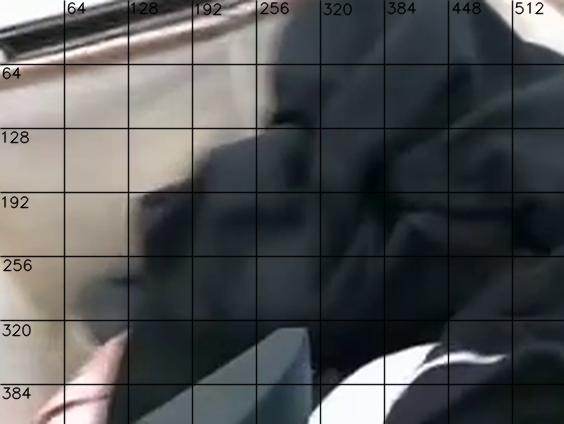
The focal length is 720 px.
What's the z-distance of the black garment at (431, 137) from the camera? About 22.4 centimeters.
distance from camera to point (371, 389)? About 21.9 centimeters.
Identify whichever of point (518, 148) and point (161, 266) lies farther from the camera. Point (161, 266).
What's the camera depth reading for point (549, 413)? About 19.1 centimeters.
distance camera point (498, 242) About 21.6 centimeters.
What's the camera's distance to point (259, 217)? About 25.1 centimeters.
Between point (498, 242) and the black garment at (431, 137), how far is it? About 3.9 centimeters.
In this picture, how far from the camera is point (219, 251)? About 26.1 centimeters.
